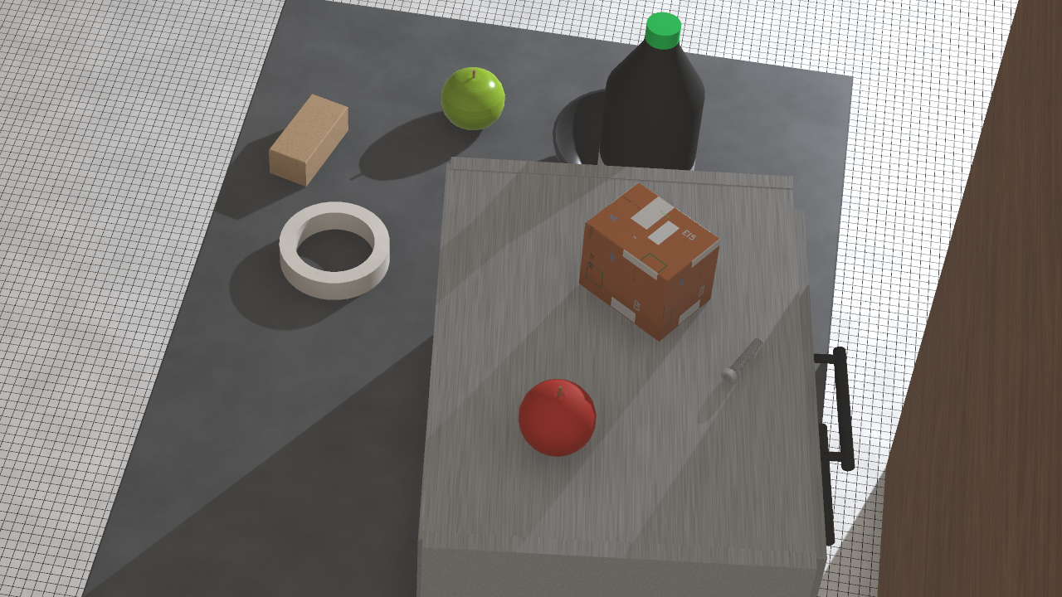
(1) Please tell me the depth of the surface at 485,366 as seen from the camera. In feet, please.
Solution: 5.9
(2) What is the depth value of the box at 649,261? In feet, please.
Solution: 5.9
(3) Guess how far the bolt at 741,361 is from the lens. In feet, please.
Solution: 5.9
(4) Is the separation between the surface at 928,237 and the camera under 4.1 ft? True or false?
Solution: False.
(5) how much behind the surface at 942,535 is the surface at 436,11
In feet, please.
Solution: 3.8
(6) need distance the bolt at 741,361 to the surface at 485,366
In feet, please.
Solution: 0.7
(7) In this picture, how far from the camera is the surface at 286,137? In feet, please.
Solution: 7.3
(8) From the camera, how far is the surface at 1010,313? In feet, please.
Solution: 6.6
